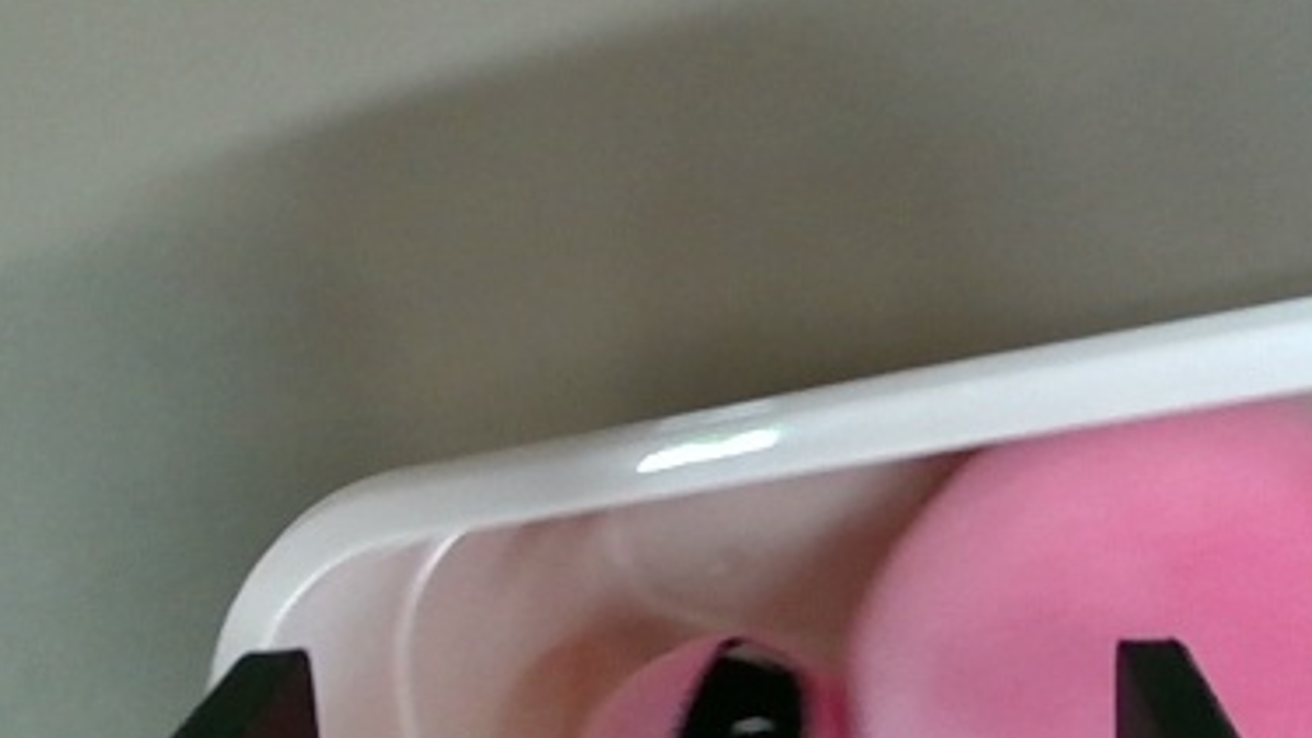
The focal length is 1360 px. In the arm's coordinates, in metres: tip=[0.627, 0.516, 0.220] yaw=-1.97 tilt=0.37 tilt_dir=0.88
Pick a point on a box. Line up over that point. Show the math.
Box: pixel (554, 508)
Spot straight below the gripper: (996, 428)
Error right in the picture ≈ -0.066 m
Error up in the picture ≈ -0.004 m
Picture right, in the arm's axes = (cos(yaw), sin(yaw)) = (cos(-1.97), sin(-1.97)) = (-0.389, -0.921)
Picture up, in the arm's axes = (-sin(yaw), cos(yaw)) = (0.921, -0.389)
Move = error right × picture right + error up × picture up = -0.066 × (-0.389, -0.921) + (-0.004) × (0.921, -0.389) = (0.022, 0.062) m
New position = tip + move = (0.627, 0.516) + (0.022, 0.062) = (0.649, 0.578) m
Length of the move = √(0.022² + 0.062²) = 0.066 m
Lined up to begin with (within 0.02 m)? 0.066 ≥ 0.02, so no
